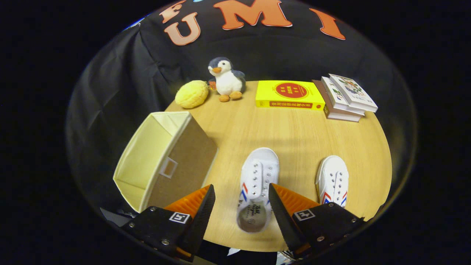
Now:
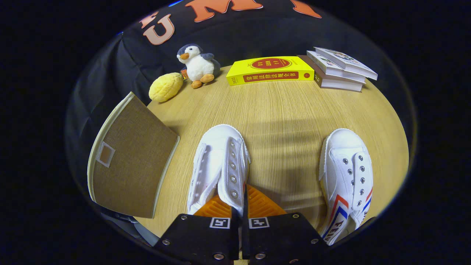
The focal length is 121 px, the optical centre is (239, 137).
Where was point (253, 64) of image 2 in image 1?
[277, 89]
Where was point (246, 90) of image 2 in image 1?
[271, 114]
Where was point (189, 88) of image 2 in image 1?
[215, 99]
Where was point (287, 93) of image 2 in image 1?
[302, 122]
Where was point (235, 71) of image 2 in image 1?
[262, 95]
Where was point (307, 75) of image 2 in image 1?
[319, 106]
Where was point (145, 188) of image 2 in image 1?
[193, 190]
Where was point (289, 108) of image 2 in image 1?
[302, 135]
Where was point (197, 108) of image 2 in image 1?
[230, 124]
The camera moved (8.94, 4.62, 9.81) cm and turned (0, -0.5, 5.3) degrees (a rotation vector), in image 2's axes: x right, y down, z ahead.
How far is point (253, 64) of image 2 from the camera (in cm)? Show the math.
Same point in image 1: (277, 89)
Lens distortion: too large to triangulate
Depth ≈ 34.0 cm
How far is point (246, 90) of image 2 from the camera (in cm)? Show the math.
Same point in image 1: (271, 114)
Lens distortion: too large to triangulate
Depth ≈ 31.3 cm
